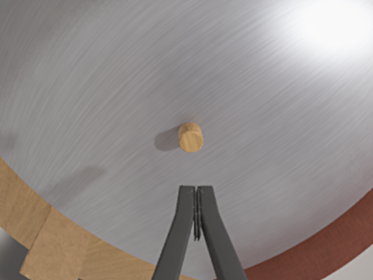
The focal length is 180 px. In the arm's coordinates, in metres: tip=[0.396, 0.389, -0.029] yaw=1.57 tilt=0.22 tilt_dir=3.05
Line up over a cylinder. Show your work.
Cylinder: pixel (190, 137)
Where the gripper would land: (190, 142)
Gap right in the image ~ 0.000 m
Gap up in the image ~ 0.005 m
Image right, in the arm's axes = (cos(yaw), sin(yaw)) = (cos(1.57), sin(1.57)) = (0.001, 1.000)
Image up, in the arm's axes = (-sin(yaw), cos(yaw)) = (-1.000, 0.001)
Move = gap right * image right + gap up * image up = 0.000 * (0.001, 1.000) + 0.005 * (-1.000, 0.001) = (-0.005, 0.000) m
Target = tip + move = (0.396, 0.389) + (-0.005, 0.000) = (0.391, 0.389) m
Distance to move = sqrt((-0.005)**2 + 0.000**2) = 0.005 m
Lined up to begin with (within 0.02 m)? 0.005 < 0.02, so yes
